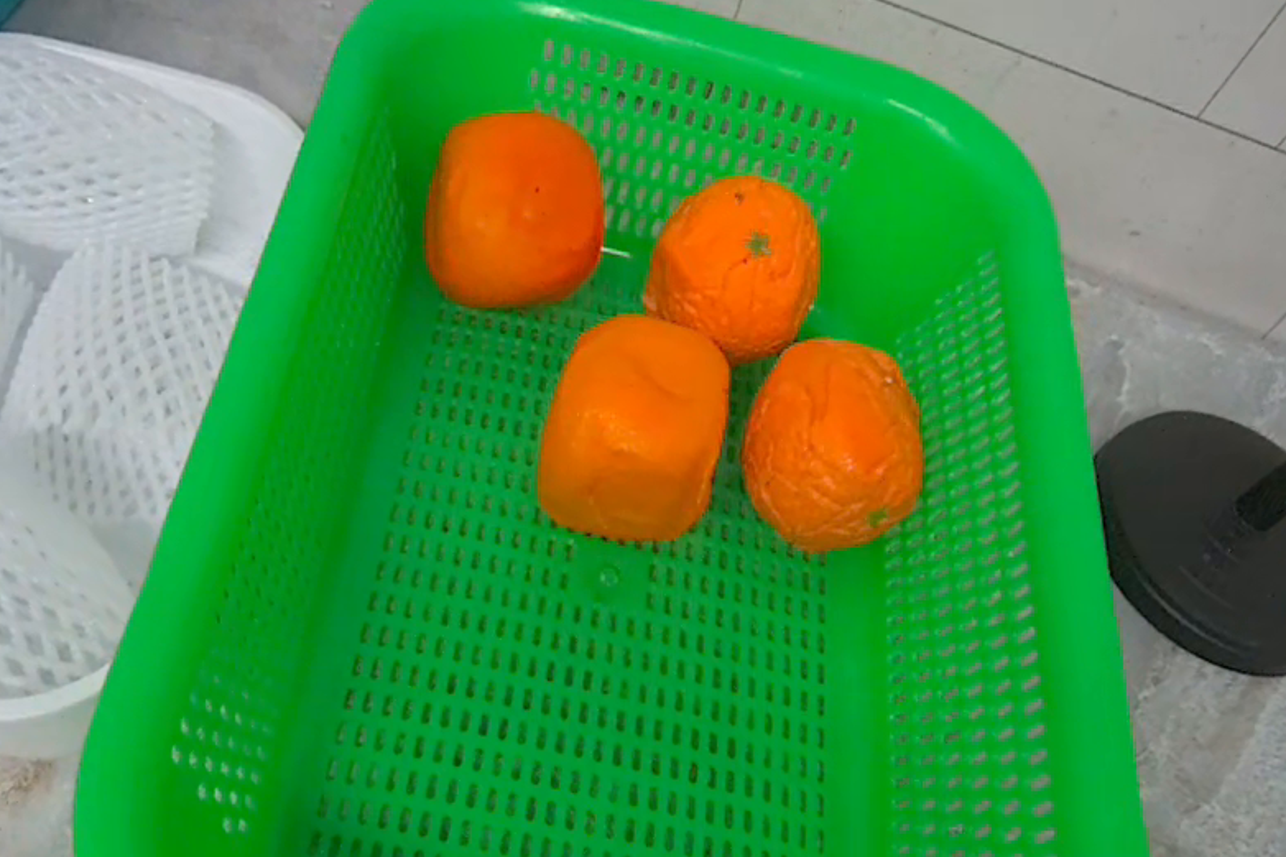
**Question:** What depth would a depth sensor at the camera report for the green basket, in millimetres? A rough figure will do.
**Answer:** 364

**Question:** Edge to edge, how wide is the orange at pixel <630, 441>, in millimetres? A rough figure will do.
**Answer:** 61

